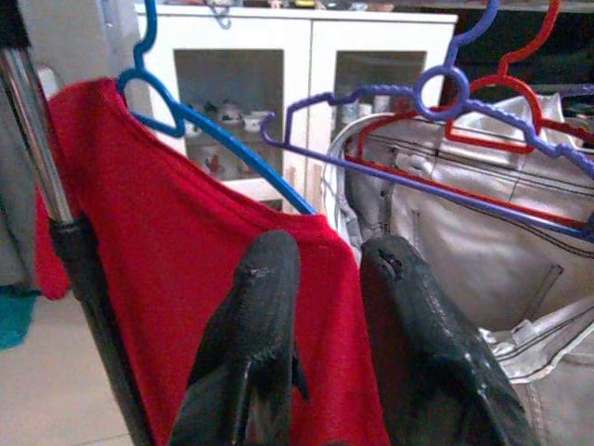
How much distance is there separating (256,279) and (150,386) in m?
0.379

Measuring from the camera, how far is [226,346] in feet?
0.202

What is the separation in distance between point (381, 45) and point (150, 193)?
0.797 meters

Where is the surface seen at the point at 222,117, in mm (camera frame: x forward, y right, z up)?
(934, -197, 261)

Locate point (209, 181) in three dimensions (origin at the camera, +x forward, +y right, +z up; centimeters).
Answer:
(25.0, -6.1, 2.7)

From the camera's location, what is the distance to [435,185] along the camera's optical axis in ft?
1.295

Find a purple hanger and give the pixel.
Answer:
(391, 91)

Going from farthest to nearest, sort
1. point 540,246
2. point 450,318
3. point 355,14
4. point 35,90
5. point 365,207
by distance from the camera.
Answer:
1. point 355,14
2. point 365,207
3. point 540,246
4. point 35,90
5. point 450,318

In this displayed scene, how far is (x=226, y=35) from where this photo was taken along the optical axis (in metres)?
0.801

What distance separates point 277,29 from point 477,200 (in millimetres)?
650

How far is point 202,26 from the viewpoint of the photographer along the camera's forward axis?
78.1 cm

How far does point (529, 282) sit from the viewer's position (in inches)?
14.79

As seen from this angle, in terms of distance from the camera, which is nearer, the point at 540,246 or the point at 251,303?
the point at 251,303

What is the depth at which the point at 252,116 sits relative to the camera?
3.109ft

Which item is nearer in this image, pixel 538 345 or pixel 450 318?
pixel 450 318

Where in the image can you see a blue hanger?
(157, 102)

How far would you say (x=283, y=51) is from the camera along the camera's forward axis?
850mm

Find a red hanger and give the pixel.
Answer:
(501, 92)

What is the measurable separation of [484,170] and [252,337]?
36.0 cm

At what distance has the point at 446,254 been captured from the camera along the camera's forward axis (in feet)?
1.433
